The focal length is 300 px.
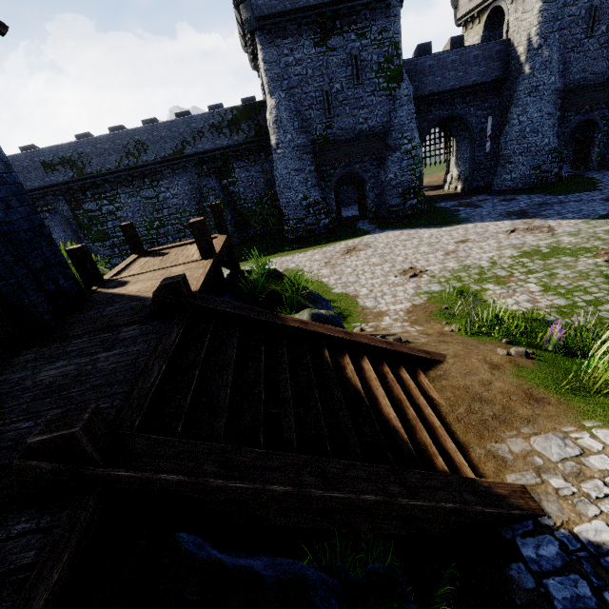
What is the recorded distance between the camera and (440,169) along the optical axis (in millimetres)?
46750

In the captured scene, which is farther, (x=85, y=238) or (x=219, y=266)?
(x=85, y=238)

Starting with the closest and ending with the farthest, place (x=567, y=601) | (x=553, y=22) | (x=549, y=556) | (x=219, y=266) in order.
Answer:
1. (x=567, y=601)
2. (x=549, y=556)
3. (x=219, y=266)
4. (x=553, y=22)

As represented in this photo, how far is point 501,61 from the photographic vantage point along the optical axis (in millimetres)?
24734

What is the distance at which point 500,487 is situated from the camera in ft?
11.5

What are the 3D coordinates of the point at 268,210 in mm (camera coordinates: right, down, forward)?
(-3254, -8547, 27766)

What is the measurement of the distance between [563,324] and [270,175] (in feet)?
78.9

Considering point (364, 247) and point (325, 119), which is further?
point (325, 119)

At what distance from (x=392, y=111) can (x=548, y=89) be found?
1192 centimetres

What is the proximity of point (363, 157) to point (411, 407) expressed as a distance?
23704 millimetres

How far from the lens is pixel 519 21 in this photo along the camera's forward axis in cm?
2314

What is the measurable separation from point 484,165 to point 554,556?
3326 centimetres

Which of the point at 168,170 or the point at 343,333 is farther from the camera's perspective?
the point at 168,170

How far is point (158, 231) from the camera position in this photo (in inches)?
1088

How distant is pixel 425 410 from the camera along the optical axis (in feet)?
15.6

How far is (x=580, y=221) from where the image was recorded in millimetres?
15734

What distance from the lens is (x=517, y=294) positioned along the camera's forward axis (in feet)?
35.7

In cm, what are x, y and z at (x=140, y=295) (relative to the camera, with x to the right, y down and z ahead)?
(-337, -19, 625)

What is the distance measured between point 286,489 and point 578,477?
361 cm

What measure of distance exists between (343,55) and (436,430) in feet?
83.2

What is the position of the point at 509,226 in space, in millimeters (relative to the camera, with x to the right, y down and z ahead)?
(11491, -4346, 17062)

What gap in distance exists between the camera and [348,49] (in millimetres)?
20969

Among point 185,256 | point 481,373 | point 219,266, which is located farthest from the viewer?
point 185,256
